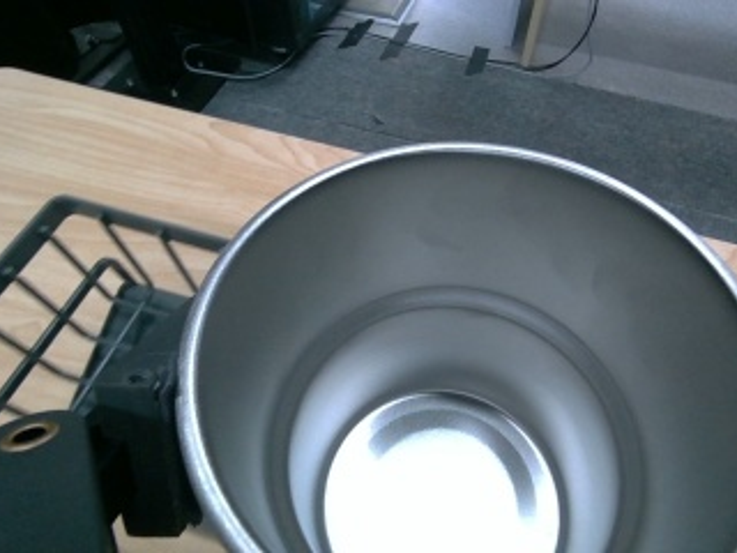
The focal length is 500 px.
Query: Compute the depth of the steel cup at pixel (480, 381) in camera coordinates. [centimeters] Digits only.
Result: 9.9
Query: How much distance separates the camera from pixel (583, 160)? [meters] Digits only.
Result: 1.223
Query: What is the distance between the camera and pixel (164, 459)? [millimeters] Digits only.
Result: 67
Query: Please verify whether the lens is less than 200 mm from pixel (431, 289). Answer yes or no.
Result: yes
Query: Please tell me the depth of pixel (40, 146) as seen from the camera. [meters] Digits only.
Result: 0.380
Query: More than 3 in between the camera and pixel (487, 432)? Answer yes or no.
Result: yes
